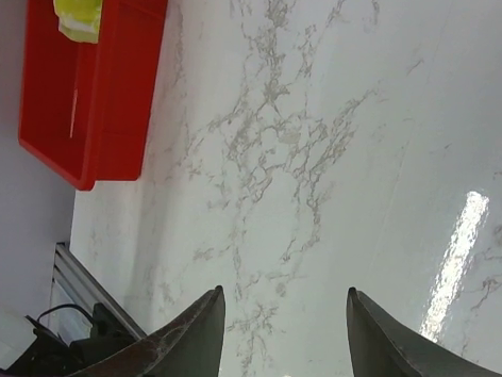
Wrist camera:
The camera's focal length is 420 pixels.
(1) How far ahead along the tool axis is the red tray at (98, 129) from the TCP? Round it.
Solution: 33cm
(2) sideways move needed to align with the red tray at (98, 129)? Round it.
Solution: left 22cm
